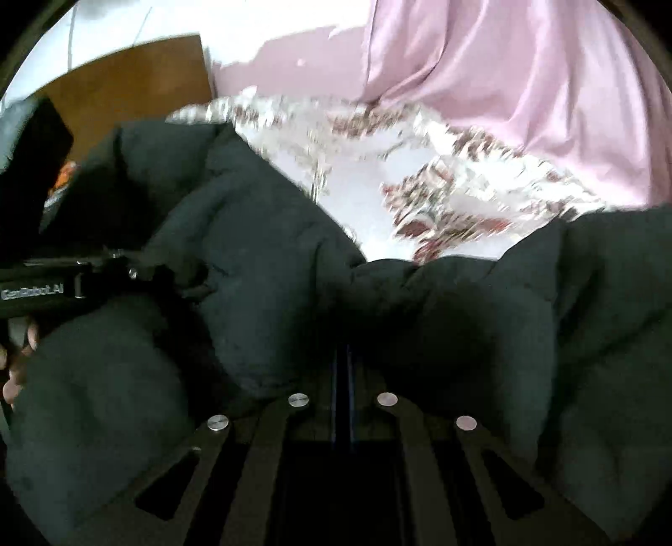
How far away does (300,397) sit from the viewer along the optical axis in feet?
0.255

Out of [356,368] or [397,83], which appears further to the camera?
[397,83]

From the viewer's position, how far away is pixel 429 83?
1.719 feet

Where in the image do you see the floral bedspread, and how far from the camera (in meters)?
(378, 167), 0.266 meters

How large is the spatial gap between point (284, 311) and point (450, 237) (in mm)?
147

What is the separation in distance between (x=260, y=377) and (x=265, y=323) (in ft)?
0.079

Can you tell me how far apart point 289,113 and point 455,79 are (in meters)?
0.456

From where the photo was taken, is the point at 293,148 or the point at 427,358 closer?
the point at 427,358

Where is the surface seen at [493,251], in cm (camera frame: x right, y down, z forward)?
(11.5, -2.4, 16.5)

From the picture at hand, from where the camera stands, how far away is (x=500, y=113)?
50.8cm

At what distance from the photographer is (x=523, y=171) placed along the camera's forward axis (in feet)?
1.190

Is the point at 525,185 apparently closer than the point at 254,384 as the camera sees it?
No

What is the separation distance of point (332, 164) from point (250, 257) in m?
0.171

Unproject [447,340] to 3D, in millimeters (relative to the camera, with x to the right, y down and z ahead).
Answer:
(49, 25, 107)

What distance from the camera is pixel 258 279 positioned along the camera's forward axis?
0.374 feet

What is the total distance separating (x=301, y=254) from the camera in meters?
0.116

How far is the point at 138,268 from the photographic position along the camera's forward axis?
0.095 metres

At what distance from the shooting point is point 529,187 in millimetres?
352
